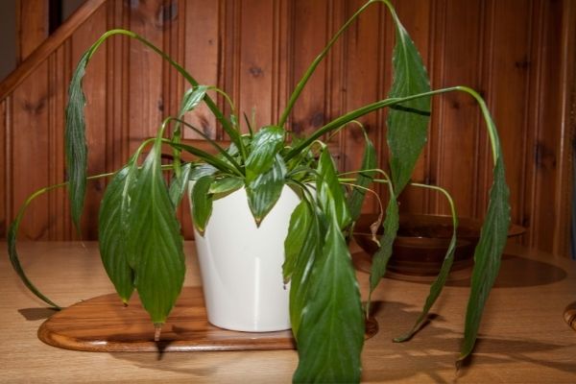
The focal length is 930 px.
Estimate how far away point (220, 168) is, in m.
0.984
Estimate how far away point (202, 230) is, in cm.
99.1
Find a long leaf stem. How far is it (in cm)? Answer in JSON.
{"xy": [186, 77], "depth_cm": 95.7}
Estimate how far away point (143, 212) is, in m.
0.806
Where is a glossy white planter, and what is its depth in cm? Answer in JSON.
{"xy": [245, 265], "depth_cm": 98.2}
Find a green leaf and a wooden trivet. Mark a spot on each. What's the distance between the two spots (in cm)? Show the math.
Green leaf: pixel (487, 255), depth ≈ 78.7 cm
Wooden trivet: pixel (138, 327), depth ≈ 101.5 cm
Difference across the image ≈ 34.4 cm
Depth difference = 101.5 - 78.7 = 22.8 cm
Total distance = √(difference across the image² + depth difference²) = √(34.4² + 22.8²) = 41.3 cm
